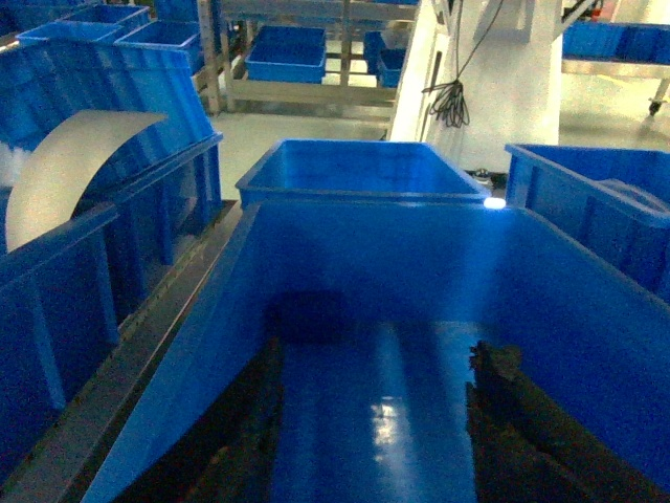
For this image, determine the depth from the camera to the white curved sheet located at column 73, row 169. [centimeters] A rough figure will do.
42 centimeters

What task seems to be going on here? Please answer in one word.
Picking

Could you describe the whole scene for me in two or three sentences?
Two dark, blurry gripper fingers are in front of a large blue bin with nothing obvious inside it. Other blue bins stand around it, and a curved whitish piece sticks up from one on the left. Behind them are metal racks holding more blue bins, and a bundle of dark cable hangs by a pale panel.

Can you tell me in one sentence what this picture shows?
A dark gripper reaches over a deep blue bin that looks empty, with more blue bins around it.

